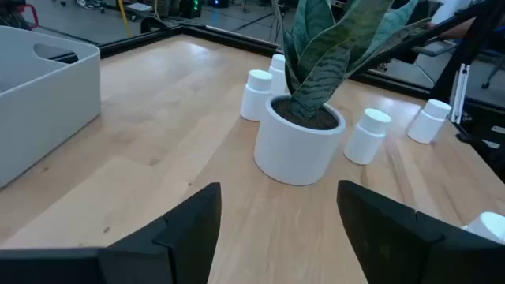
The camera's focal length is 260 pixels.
Q1. If a curtain were drawn across the photo starting from the right edge, would the basket located at 50,87 be hidden before the centre is?
A1. no

Q2. Is it accurate to tell a viewer of this photo that the bottle located at 368,132 sits on the right side of the round white cap located at 260,77?
A2. yes

Q3. In a y-up frame laid over the photo, is the y component of the offset vector from the bottle located at 368,132 toward the round white cap located at 260,77 negative or positive?
A3. positive

Q4. Looking at a transparency of this image from its reverse side, is the bottle located at 368,132 to the left or right?
A4. left

